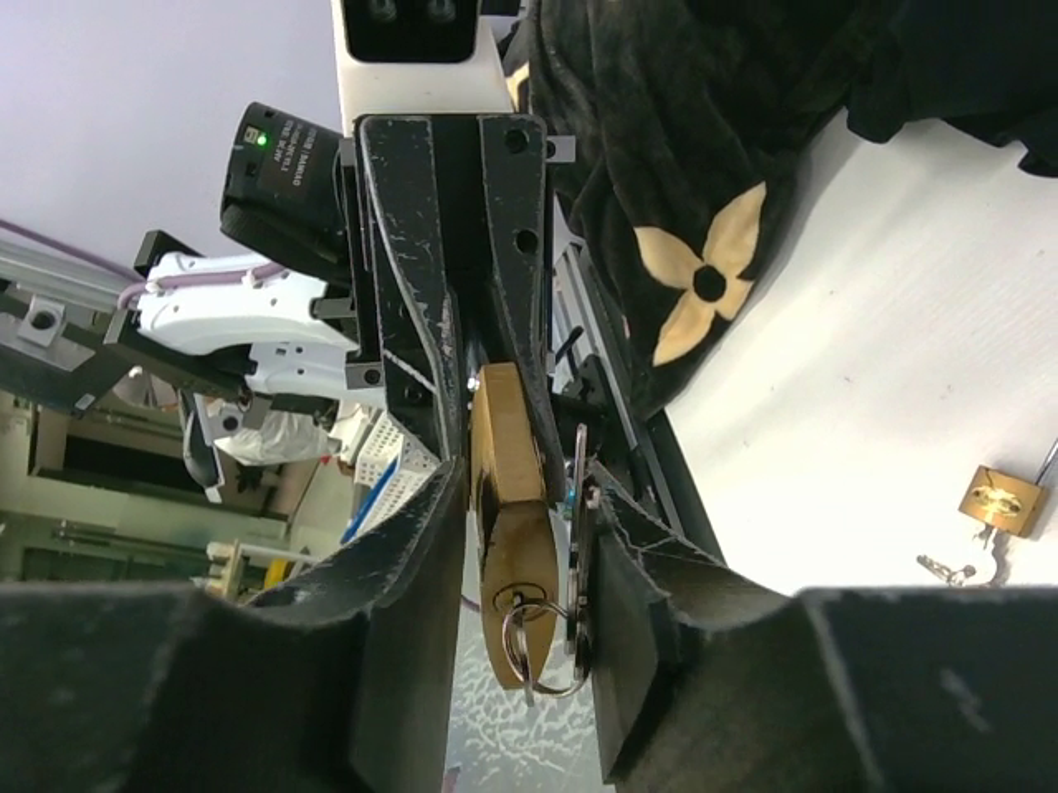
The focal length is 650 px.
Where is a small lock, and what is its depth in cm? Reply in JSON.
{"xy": [1004, 503], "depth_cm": 30.7}
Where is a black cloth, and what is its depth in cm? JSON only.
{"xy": [971, 65], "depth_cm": 31.9}
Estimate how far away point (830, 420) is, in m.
0.422
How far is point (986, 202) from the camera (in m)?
0.367
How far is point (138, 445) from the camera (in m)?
5.776
